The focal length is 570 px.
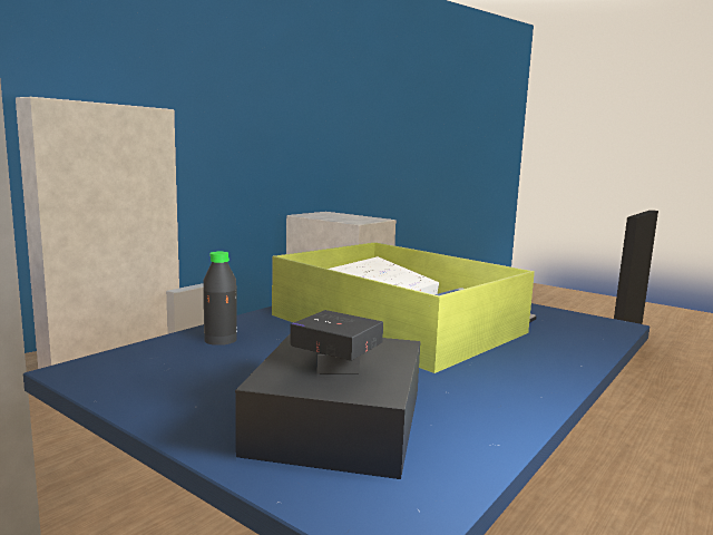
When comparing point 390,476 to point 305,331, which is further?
point 305,331

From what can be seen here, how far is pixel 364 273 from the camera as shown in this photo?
112.0cm

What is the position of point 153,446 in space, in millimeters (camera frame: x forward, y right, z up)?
(629, -226, -199)

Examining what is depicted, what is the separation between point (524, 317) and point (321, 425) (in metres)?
0.588

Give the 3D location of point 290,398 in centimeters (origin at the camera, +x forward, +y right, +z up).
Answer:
(58.6, -6.9, -13.5)

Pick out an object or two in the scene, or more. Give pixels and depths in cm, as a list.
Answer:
- box (337,334): 62.7 cm
- bottle (220,302): 93.9 cm

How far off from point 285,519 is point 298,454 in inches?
3.56

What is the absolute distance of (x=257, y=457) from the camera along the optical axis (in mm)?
607

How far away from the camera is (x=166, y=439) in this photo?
2.112ft

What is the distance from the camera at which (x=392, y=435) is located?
22.56 inches

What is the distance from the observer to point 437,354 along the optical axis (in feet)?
2.828

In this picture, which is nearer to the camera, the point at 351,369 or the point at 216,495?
the point at 216,495

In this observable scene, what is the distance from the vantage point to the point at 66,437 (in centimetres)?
236.0

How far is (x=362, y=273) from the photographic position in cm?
111.9

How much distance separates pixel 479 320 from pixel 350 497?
462mm

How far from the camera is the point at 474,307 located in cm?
91.7

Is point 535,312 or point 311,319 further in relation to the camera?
point 535,312

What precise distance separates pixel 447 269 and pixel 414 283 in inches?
4.61
